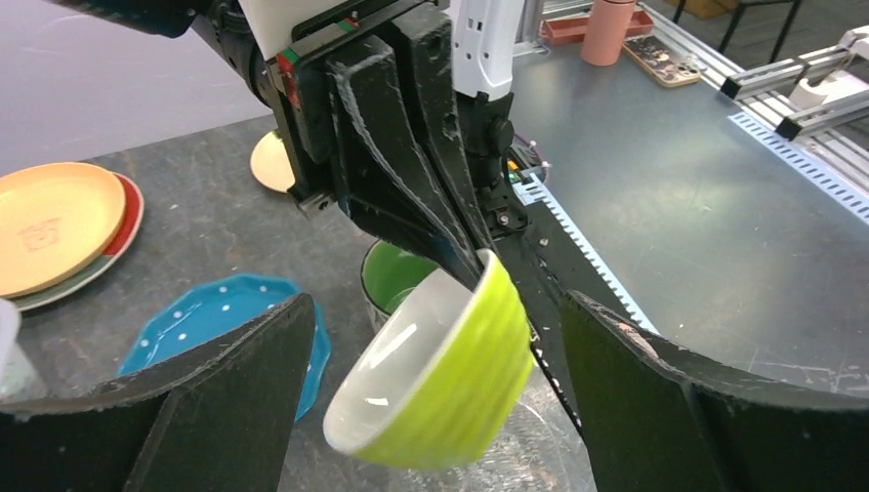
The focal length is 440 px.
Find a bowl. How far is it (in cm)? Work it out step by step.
Location: (429, 390)
Opposite edges: (381, 463), (508, 278)
Size in pixels = sqrt((508 - 381)^2 + (463 - 278)^2) = 224 px
Actual size: about 8.1 cm
Distance from the camera = focal length * actual size / size in pixels = 440 * 8.1 / 224 = 15.9 cm
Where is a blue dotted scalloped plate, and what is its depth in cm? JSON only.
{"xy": [224, 302], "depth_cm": 47.0}
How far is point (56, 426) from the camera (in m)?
0.049
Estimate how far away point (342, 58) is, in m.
0.144
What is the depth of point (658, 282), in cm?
49.6
